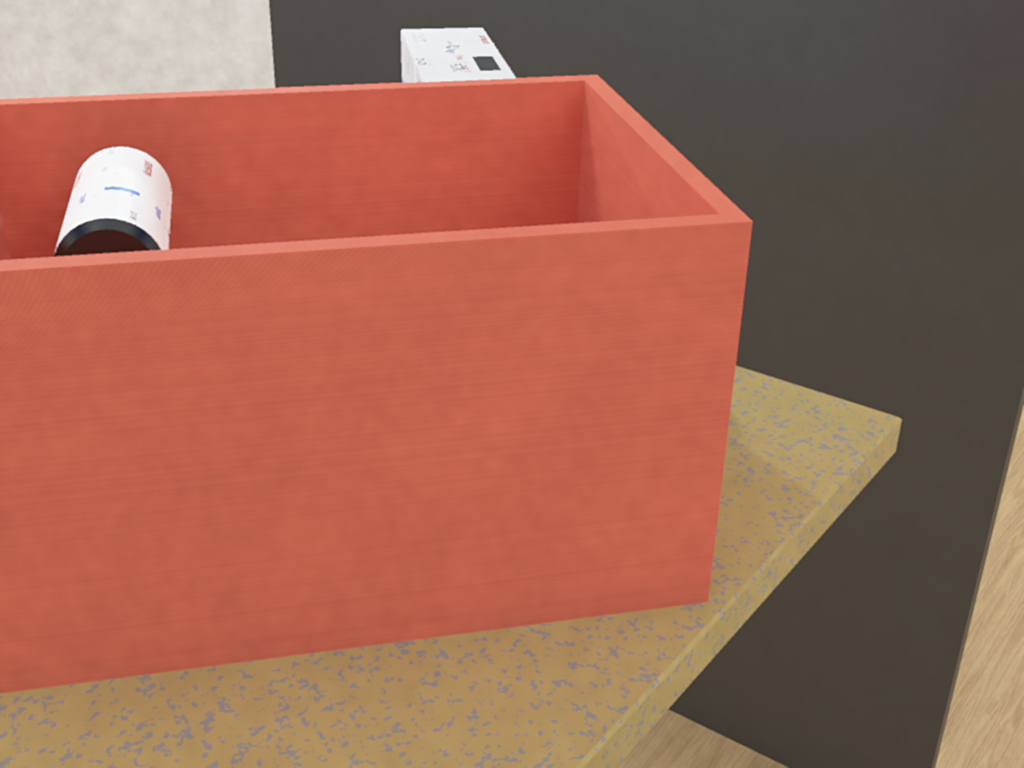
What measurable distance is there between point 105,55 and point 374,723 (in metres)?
3.267

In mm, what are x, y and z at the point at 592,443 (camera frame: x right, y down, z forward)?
(40, 29, 619)

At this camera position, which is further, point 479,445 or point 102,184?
point 102,184

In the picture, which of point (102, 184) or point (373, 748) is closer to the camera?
point (373, 748)

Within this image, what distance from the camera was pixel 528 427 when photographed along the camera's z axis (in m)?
0.606

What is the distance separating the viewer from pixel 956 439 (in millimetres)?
1220

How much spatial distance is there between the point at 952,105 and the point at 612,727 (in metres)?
0.728

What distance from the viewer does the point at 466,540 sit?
630 mm

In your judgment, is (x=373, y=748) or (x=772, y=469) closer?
(x=373, y=748)

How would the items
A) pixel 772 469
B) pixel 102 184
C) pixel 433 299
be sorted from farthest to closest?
pixel 772 469, pixel 102 184, pixel 433 299

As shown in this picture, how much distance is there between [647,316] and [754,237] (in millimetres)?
708

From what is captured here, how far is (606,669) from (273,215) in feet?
1.155

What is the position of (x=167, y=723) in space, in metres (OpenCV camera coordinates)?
(-0.163, 0.161, 0.597)

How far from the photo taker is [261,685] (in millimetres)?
621

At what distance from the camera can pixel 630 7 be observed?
125.0cm

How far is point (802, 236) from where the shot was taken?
1.234m

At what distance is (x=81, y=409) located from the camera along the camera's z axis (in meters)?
0.551

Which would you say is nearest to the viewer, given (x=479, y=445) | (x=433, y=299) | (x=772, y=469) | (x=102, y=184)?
(x=433, y=299)

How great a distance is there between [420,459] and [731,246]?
0.177 metres

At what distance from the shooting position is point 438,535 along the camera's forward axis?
0.625 metres

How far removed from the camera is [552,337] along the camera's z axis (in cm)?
58.6

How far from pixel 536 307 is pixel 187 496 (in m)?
0.184

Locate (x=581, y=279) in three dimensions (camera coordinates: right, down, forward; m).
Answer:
(0.032, -0.048, 0.575)
